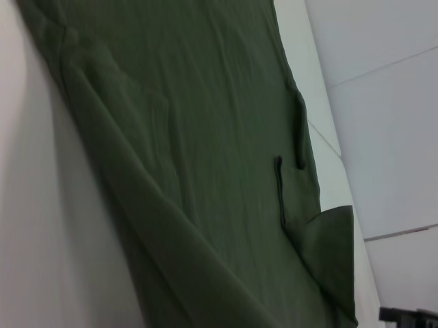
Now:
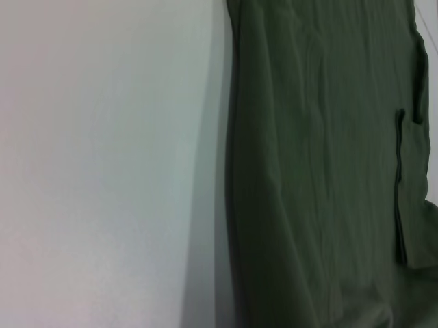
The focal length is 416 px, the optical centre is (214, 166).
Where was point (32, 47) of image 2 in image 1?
out of view
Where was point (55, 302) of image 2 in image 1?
out of view
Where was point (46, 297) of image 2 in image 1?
out of view
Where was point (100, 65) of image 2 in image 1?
out of view
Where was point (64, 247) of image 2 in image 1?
out of view
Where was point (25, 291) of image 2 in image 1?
out of view
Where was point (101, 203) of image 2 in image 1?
out of view
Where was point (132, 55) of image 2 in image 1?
out of view
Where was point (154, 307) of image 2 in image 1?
out of view
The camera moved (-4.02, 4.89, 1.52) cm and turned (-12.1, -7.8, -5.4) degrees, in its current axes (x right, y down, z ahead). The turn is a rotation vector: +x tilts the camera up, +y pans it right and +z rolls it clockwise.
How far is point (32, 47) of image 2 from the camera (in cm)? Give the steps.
Match in image 1: out of view, so can't triangulate
Depth ≈ 12.0 cm
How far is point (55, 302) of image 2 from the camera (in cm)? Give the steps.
Match in image 1: out of view, so can't triangulate
Depth ≈ 11.7 cm
